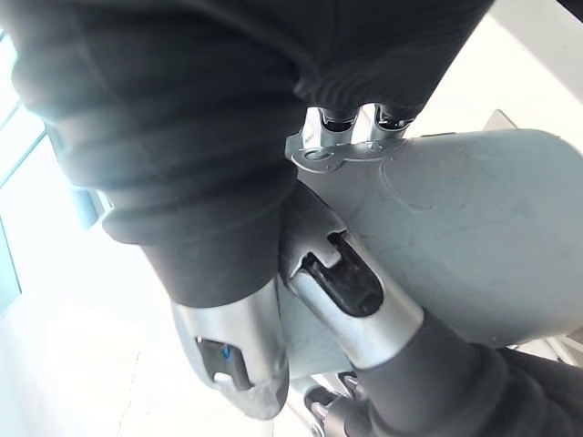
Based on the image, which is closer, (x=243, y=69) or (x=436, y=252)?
(x=243, y=69)

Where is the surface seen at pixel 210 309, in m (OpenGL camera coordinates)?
(-0.018, -0.020, -0.069)

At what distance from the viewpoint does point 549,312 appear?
9.1cm

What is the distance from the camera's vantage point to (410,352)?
0.065 metres

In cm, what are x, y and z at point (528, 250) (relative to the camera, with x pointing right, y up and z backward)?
(8.2, -0.7, -9.2)

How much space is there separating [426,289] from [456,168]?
4.6 centimetres

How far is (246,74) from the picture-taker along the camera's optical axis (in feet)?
0.152

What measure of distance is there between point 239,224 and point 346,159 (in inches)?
2.45

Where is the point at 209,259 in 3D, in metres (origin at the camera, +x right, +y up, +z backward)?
(-0.017, -0.007, -0.061)

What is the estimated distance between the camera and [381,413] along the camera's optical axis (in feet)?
0.233

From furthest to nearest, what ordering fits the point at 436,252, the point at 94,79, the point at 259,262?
the point at 436,252 > the point at 259,262 > the point at 94,79

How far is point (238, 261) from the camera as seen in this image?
62 mm

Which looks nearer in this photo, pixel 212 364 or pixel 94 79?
pixel 94 79

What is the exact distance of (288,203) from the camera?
72 mm

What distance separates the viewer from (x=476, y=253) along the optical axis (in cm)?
9.1

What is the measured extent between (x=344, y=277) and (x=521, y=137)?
94 millimetres

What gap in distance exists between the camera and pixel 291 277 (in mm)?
72

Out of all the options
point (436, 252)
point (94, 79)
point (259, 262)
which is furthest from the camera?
point (436, 252)

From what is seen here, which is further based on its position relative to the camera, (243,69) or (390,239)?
(390,239)

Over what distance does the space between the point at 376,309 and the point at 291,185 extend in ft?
0.120

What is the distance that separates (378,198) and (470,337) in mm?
58

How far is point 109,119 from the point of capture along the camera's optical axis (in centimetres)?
4.5

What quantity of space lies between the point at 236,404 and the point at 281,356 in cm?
1.9
